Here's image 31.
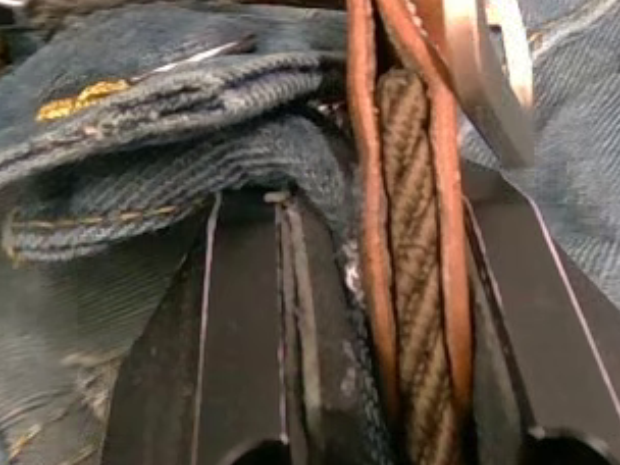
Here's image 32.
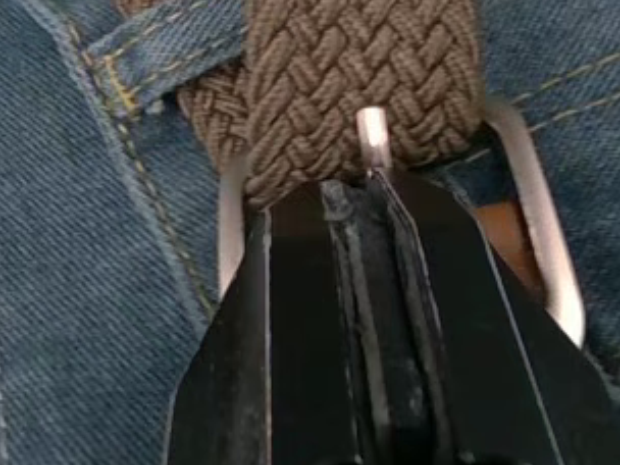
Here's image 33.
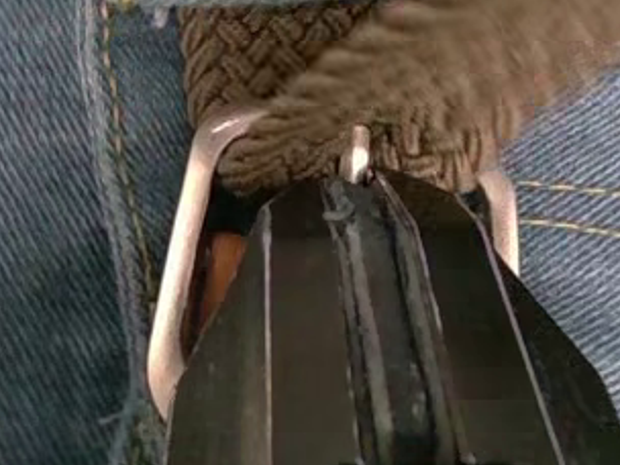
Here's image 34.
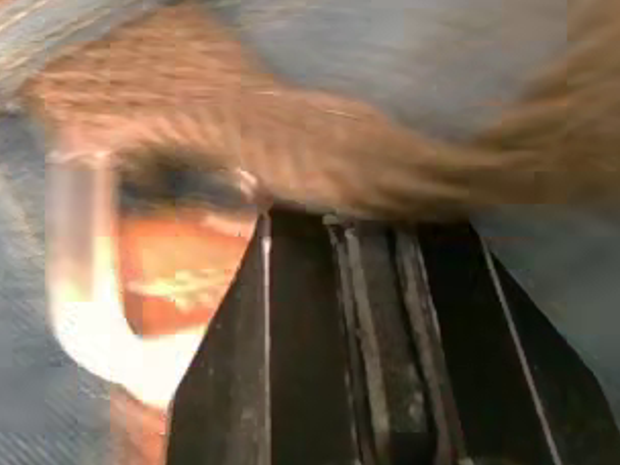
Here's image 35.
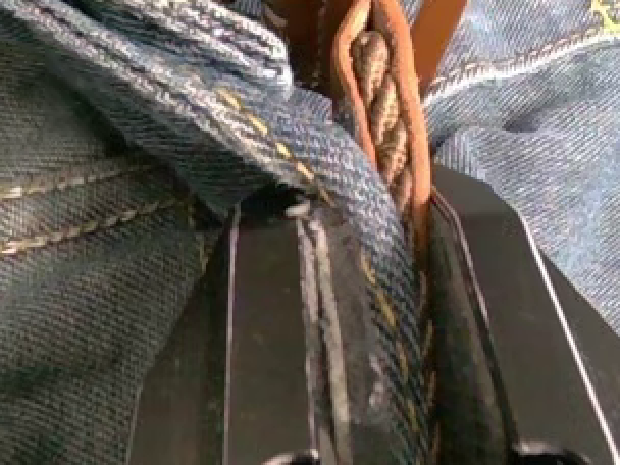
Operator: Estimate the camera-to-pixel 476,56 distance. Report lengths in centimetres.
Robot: Estimated at 14.6 centimeters.
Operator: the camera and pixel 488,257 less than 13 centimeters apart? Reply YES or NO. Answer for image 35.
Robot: YES.
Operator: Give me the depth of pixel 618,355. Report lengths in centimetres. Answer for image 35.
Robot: Maybe 6.6 centimeters.
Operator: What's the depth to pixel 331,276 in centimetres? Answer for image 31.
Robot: Roughly 7.1 centimeters.
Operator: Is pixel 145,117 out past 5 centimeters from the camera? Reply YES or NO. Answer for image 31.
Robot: YES.
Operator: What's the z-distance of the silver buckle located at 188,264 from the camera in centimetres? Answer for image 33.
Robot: The depth is 8.9 centimeters.
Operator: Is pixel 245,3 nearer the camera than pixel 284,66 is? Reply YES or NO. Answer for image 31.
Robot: NO.
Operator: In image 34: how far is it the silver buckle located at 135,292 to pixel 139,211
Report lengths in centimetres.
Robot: Close to 1.1 centimeters.
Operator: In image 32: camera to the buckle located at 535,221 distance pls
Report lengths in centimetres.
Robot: I'd estimate 8.8 centimeters.
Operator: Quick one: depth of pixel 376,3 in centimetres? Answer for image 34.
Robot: Maybe 11.1 centimeters.
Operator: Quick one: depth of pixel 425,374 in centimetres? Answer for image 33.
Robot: I'd estimate 6.3 centimeters.
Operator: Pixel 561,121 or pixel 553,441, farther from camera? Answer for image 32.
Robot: Pixel 561,121.
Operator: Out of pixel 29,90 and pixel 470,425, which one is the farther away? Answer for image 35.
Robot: Pixel 29,90, I'd say.
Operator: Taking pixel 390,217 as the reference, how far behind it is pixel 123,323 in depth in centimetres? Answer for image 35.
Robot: Approximately 2.5 centimeters.
